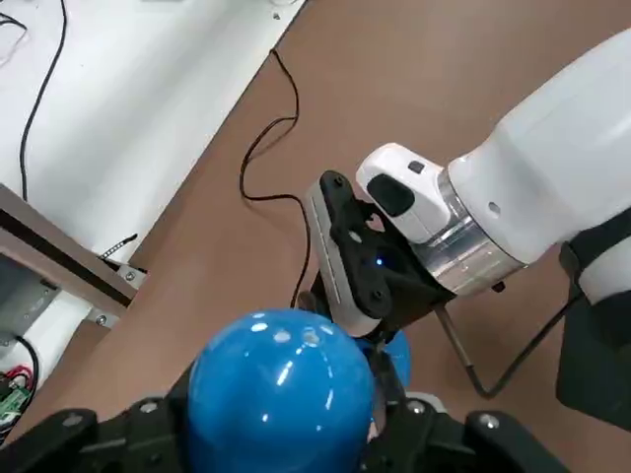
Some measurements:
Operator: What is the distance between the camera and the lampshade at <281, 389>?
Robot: The depth is 10.9 cm.
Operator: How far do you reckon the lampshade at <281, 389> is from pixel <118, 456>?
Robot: Roughly 4.3 cm in a straight line.
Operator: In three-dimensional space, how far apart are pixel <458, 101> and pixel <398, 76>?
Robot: Straight line: 10.7 cm.
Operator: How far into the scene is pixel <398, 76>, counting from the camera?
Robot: 63.2 cm, roughly.
